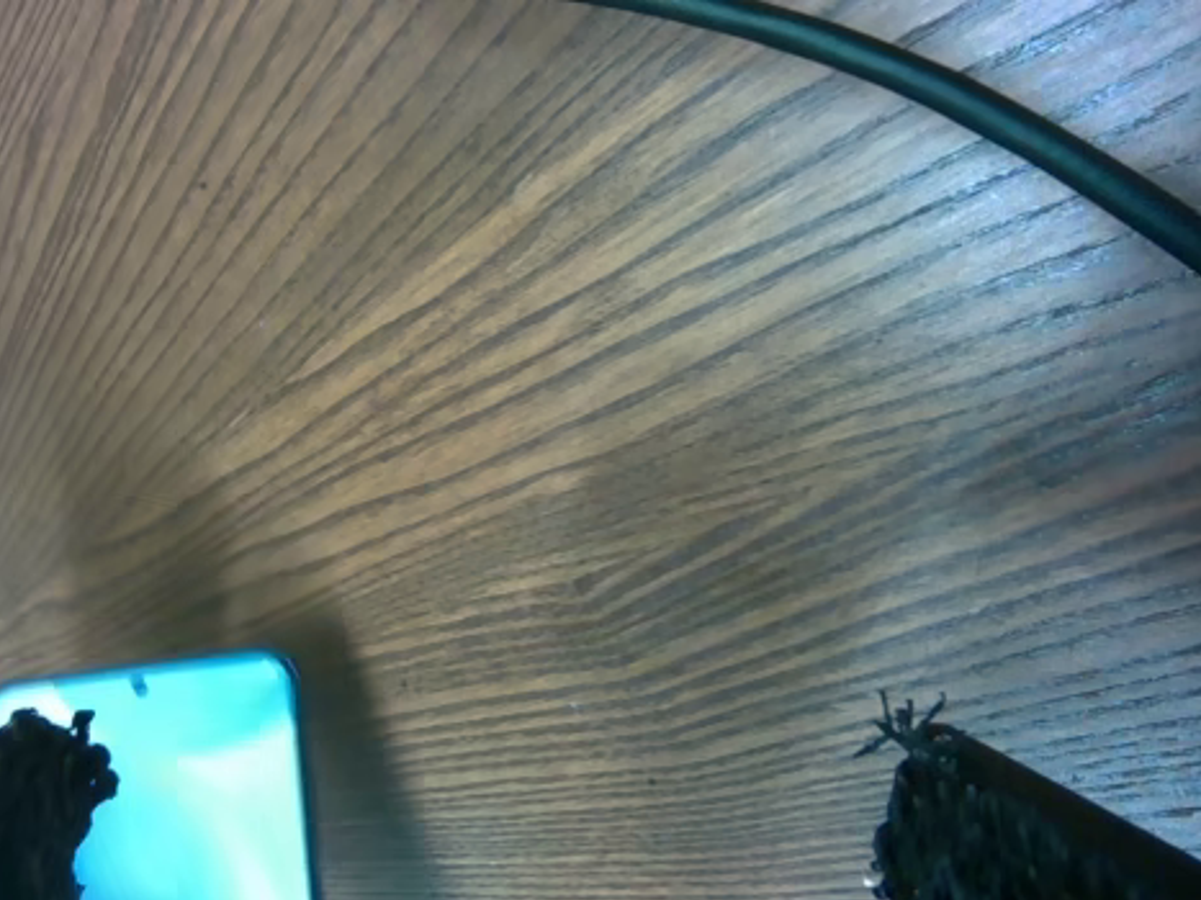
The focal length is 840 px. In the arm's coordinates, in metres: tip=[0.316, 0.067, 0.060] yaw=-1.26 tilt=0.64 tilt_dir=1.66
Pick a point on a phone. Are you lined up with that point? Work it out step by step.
Phone: pixel (194, 852)
Spot straight below the gripper: (735, 559)
Gap right in the image ≈ -0.105 m
Gap up in the image ≈ -0.086 m
Image right, in the arm's axes = (cos(yaw), sin(yaw)) = (cos(-1.26), sin(-1.26)) = (0.306, -0.952)
Image up, in the arm's axes = (-sin(yaw), cos(yaw)) = (0.952, 0.306)
Move = gap right × image right + gap up × image up = -0.105 × (0.306, -0.952) + (-0.086) × (0.952, 0.306) = (-0.114, 0.074) m
Goal = tip + move = (0.316, 0.067) + (-0.114, 0.074) = (0.202, 0.141) m
Distance to move = √((-0.114)² + 0.074²) = 0.136 m
Lined up (within 0.02 m)? 0.136 ≥ 0.02, so no
